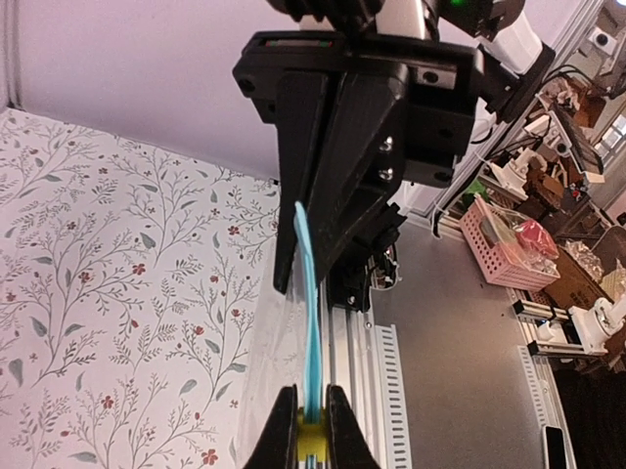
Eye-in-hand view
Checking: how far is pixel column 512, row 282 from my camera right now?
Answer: 69.9 cm
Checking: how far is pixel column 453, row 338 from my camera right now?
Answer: 53.5 cm
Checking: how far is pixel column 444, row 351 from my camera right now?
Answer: 50.8 cm
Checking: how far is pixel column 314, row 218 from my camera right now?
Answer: 10.7 cm
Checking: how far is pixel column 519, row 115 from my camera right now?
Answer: 56.0 cm
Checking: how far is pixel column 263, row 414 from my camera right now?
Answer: 33.8 cm
